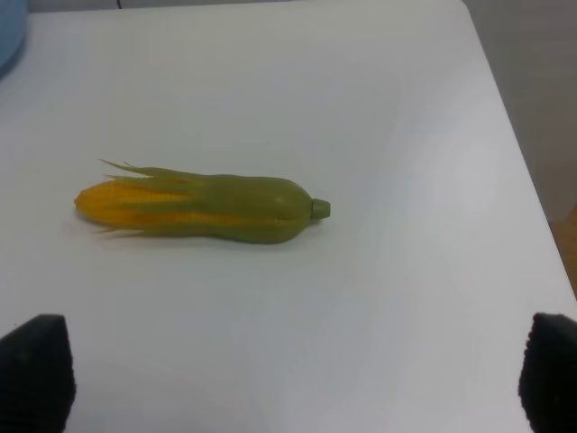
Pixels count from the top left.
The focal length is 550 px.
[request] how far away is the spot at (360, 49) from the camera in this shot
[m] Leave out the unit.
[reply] 0.587
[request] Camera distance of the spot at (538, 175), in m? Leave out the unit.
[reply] 1.144
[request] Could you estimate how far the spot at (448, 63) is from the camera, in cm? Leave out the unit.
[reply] 57.4
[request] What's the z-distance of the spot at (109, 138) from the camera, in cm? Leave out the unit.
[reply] 50.8
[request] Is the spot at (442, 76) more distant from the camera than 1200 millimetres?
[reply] No
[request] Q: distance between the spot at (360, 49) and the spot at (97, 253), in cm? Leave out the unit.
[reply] 34.2
